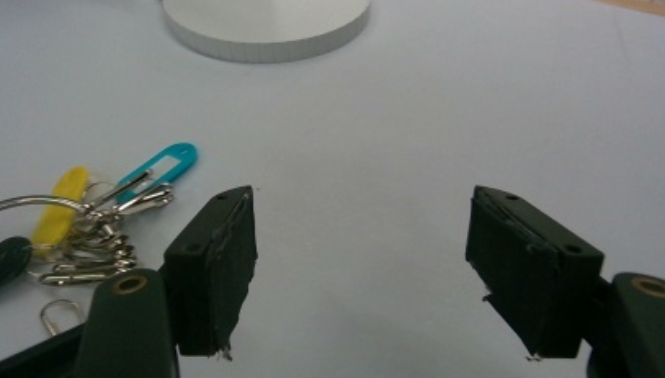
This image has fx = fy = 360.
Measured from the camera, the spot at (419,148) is 20.7 cm away.
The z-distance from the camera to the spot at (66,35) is 26.8 cm.
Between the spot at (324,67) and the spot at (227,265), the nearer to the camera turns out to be the spot at (227,265).
